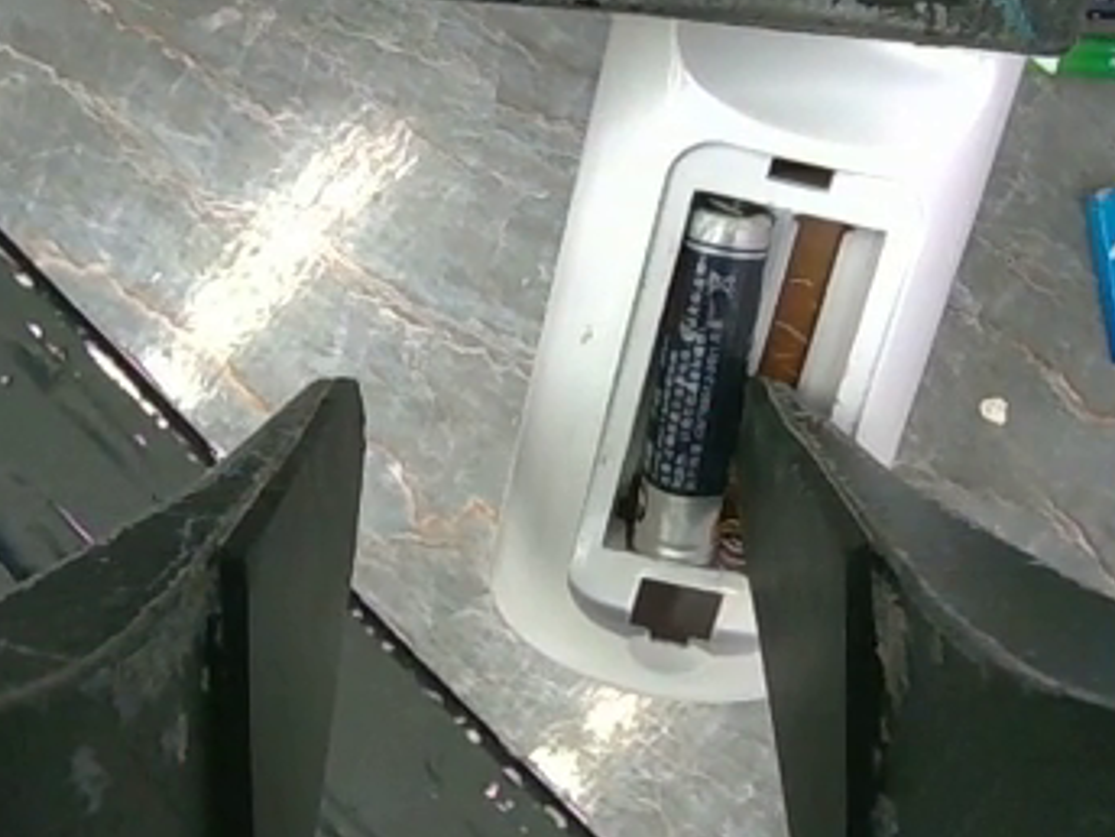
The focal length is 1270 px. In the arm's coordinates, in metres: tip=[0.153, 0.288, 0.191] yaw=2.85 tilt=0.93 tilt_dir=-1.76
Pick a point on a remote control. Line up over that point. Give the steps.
Remote control: at (649, 582)
Where the gripper would land: (544, 409)
Error right in the picture ≈ 0.013 m
Error up in the picture ≈ -0.021 m
Picture right, in the arm's axes = (cos(yaw), sin(yaw)) = (cos(2.85), sin(2.85)) = (-0.958, 0.287)
Picture up, in the arm's axes = (-sin(yaw), cos(yaw)) = (-0.287, -0.958)
Move = error right × picture right + error up × picture up = 0.013 × (-0.958, 0.287) + (-0.021) × (-0.287, -0.958) = (-0.006, 0.024) m
New position = tip + move = (0.153, 0.288) + (-0.006, 0.024) = (0.147, 0.312) m
Distance to move = √((-0.006)² + 0.024²) = 0.025 m
Lined up before the move (within 0.02 m)? 0.025 ≥ 0.02, so no
